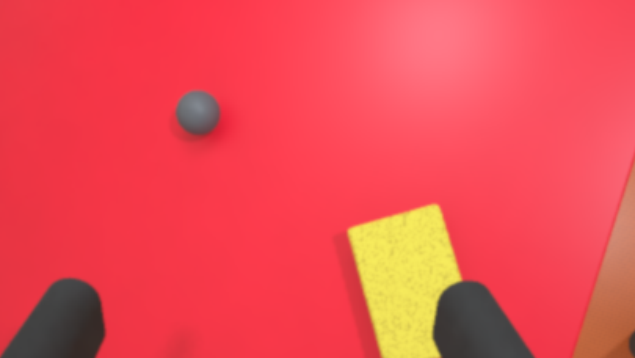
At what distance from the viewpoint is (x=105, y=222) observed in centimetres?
50.3

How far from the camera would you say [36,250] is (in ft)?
1.71

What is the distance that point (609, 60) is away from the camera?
0.41m

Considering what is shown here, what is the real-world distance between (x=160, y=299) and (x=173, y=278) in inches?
0.91

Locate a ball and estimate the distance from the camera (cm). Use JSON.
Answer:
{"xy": [198, 112], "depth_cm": 44.9}

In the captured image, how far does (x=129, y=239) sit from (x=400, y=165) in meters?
0.26

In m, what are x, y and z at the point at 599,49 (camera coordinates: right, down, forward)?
(0.204, -0.093, 0.410)

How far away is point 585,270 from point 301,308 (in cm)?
21.4

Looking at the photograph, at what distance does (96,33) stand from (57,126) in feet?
0.34

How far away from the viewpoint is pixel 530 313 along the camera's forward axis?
1.303ft

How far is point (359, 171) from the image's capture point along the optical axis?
17.47 inches

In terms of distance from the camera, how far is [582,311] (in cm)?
38.9

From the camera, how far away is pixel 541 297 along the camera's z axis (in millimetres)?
397

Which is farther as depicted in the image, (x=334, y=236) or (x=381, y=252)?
(x=334, y=236)

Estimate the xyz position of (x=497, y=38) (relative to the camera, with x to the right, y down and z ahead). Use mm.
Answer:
(138, -108, 430)

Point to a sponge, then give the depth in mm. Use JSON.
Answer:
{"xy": [405, 280], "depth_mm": 394}

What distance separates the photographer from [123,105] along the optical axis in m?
0.51

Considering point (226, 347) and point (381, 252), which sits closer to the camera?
point (381, 252)
